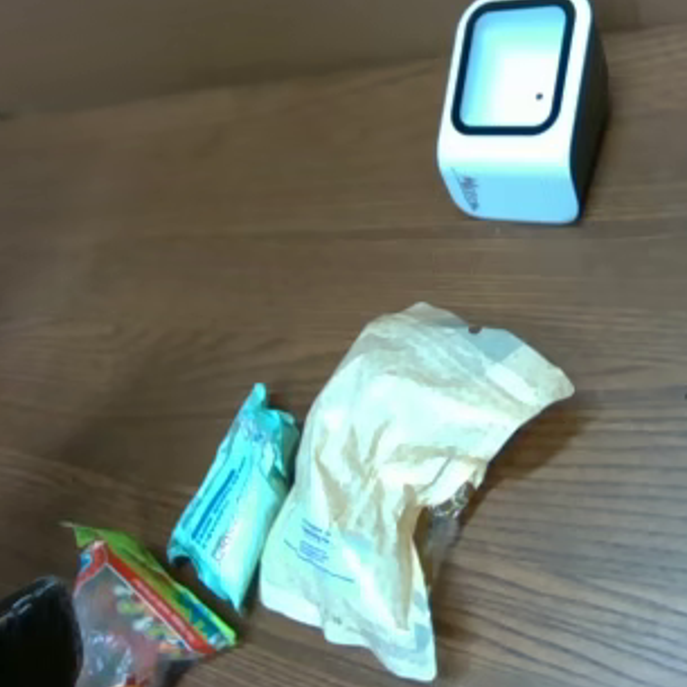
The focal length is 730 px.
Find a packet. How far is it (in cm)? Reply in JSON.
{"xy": [440, 381], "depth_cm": 39.9}
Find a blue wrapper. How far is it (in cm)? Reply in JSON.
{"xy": [219, 534], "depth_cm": 44.9}
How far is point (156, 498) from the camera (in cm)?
52.4
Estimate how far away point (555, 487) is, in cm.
40.5
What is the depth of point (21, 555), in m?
0.557
